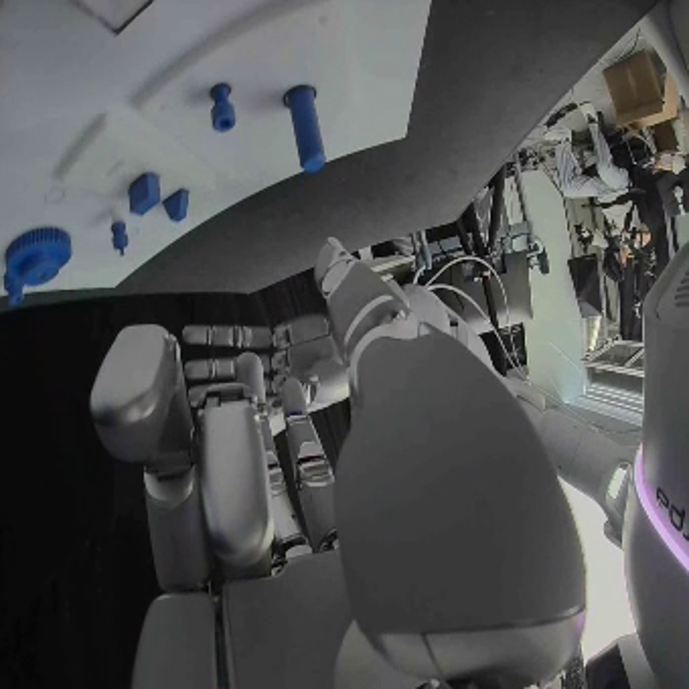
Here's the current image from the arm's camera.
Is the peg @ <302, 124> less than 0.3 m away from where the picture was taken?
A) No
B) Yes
B
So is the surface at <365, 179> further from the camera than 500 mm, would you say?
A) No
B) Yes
A
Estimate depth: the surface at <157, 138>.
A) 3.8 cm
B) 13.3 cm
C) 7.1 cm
B
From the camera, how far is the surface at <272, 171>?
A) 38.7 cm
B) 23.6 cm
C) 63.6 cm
B
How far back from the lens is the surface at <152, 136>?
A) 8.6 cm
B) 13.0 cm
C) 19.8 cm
B
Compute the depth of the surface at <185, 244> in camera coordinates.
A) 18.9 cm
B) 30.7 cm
B
